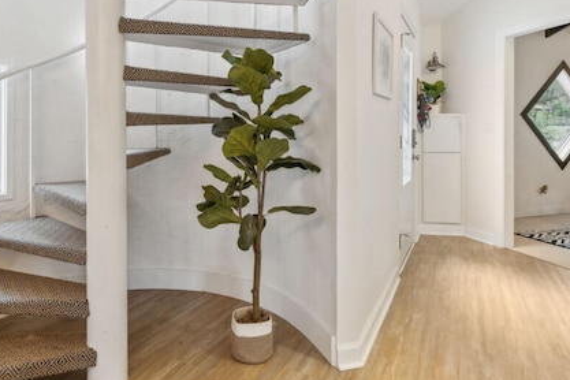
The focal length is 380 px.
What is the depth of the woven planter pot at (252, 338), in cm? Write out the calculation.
Edges: (250, 305), (250, 364)
Actual size ≈ 29.1 cm
Apparent size = 364 - 305 = 59 px
Distance from the camera = focal length · actual size / apparent size = 380 · 29.1 / 59 = 187.4 cm
